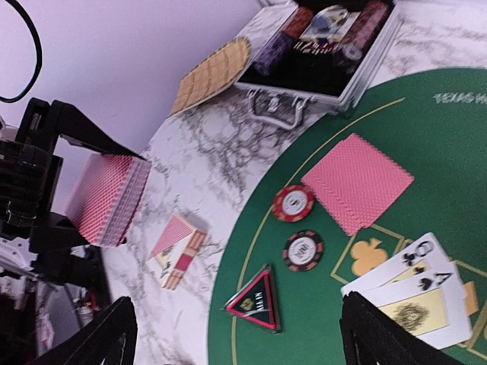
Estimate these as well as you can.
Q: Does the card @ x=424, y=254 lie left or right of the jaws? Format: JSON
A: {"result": "right"}
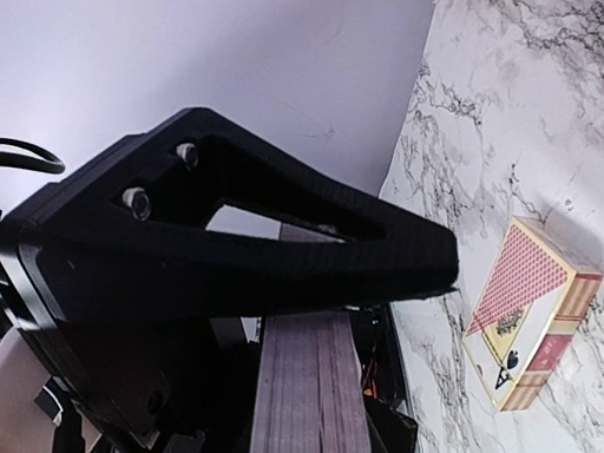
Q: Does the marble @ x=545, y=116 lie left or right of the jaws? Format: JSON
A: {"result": "right"}
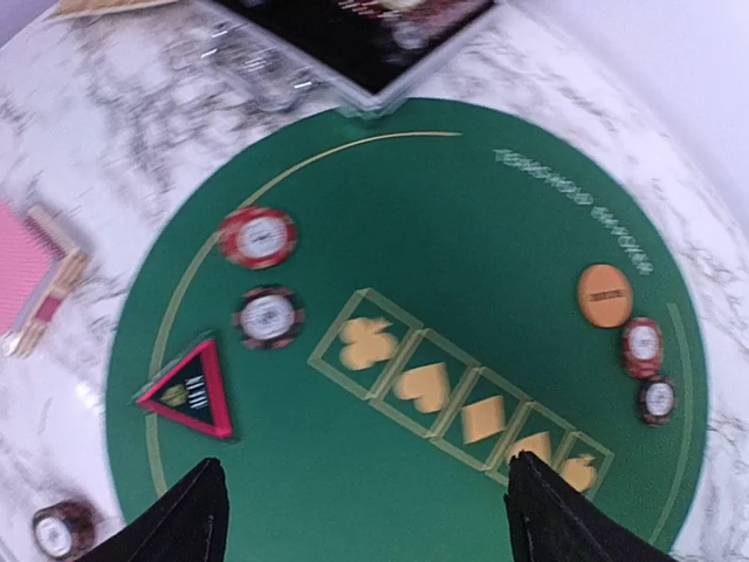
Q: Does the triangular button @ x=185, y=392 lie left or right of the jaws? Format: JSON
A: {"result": "left"}
